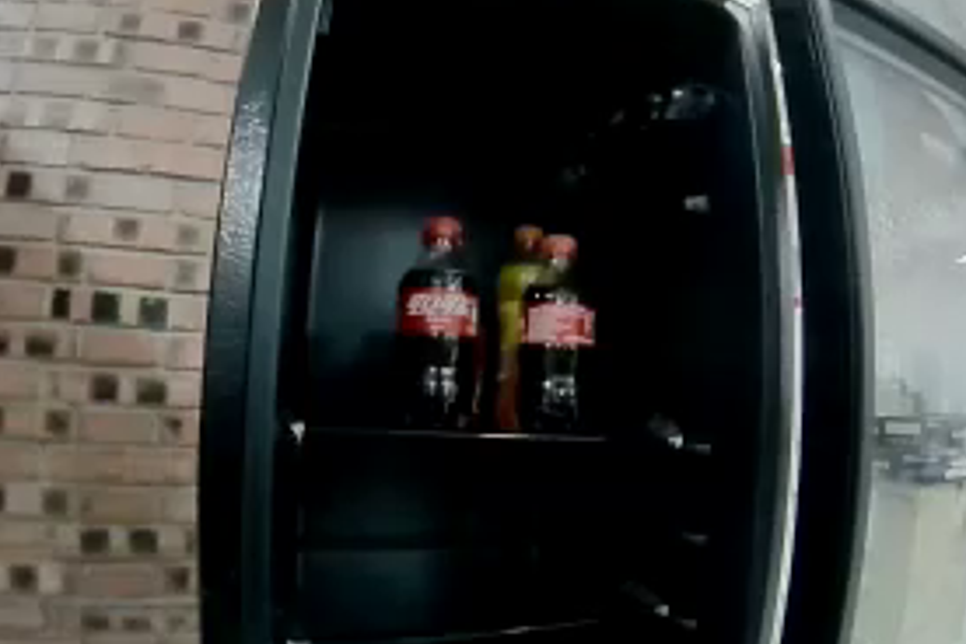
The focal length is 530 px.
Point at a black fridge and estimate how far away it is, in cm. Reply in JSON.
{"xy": [470, 54], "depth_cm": 39.3}
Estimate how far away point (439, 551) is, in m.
0.599
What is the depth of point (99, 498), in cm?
71.5
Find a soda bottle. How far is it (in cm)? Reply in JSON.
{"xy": [558, 320], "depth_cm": 40.0}
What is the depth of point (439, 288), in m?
0.511
